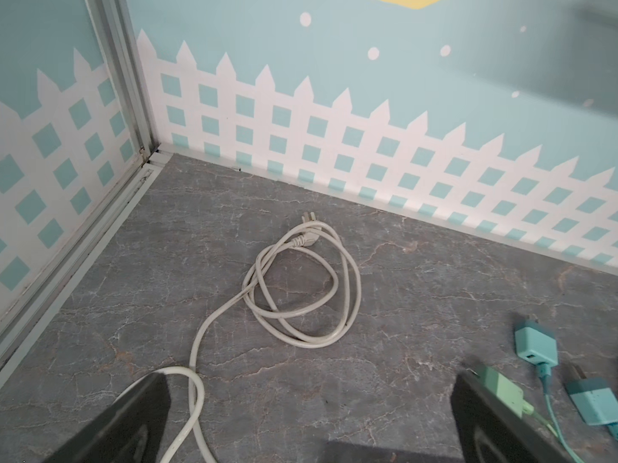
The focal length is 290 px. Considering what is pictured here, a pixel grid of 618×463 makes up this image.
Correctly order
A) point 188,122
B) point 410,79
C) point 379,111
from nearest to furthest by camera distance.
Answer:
point 410,79, point 379,111, point 188,122

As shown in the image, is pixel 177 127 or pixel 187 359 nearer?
pixel 187 359

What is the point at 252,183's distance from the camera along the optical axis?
1.585 ft

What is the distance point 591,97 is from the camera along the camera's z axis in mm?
374

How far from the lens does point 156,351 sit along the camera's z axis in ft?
1.02

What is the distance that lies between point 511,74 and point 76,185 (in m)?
0.61

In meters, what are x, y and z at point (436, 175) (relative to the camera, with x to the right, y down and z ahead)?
(0.220, -0.091, 0.492)

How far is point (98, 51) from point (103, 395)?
405 mm

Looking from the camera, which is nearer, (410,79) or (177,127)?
(410,79)

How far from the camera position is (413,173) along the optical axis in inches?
19.56

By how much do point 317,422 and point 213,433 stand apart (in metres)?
0.10

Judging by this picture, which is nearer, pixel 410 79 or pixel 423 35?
pixel 423 35

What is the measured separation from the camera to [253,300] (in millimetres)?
358

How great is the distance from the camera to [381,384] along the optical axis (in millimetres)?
336

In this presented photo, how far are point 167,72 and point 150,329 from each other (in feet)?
1.16

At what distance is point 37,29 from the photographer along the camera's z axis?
0.30 metres

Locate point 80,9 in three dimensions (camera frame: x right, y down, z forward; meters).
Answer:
(-0.282, -0.256, 0.347)

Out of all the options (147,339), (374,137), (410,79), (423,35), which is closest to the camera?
(147,339)

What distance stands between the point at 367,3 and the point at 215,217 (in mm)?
329

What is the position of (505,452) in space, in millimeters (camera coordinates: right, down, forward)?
(46, 49, 68)

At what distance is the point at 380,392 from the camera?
33.1 centimetres

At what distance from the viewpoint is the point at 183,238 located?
39.8 centimetres

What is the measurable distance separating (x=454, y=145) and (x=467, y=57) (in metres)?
0.12
